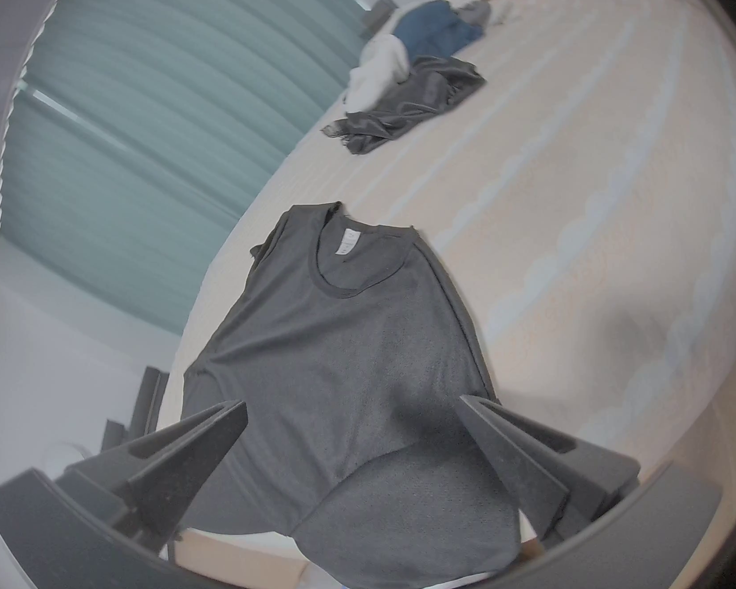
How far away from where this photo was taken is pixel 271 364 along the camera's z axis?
25.0 cm

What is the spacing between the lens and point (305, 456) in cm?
16.0

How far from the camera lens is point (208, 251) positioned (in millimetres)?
1626

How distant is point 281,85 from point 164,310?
2.330m

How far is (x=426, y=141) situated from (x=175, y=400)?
0.963m

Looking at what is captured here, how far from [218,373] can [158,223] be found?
181.8 cm

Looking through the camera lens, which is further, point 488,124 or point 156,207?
point 156,207

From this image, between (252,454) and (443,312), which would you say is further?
(252,454)

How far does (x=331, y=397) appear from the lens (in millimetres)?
172

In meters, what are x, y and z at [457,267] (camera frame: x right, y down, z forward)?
(0.062, -0.018, 0.154)

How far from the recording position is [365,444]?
0.133 meters

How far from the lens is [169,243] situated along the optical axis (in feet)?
4.790

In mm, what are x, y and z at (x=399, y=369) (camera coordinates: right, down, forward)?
(21, 48, 146)

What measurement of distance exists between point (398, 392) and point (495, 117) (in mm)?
267

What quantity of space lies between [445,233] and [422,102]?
21.6 cm

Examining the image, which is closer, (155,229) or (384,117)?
(384,117)

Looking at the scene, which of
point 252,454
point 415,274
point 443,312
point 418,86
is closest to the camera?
point 443,312

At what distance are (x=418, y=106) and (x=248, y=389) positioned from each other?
434mm

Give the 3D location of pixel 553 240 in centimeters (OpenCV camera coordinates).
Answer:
(11.0, -3.1, 11.4)

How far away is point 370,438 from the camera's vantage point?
13.3 cm

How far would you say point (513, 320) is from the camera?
0.116 m

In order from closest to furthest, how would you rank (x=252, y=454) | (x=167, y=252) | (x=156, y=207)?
(x=252, y=454) → (x=156, y=207) → (x=167, y=252)

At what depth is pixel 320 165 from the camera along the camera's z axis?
0.510 m
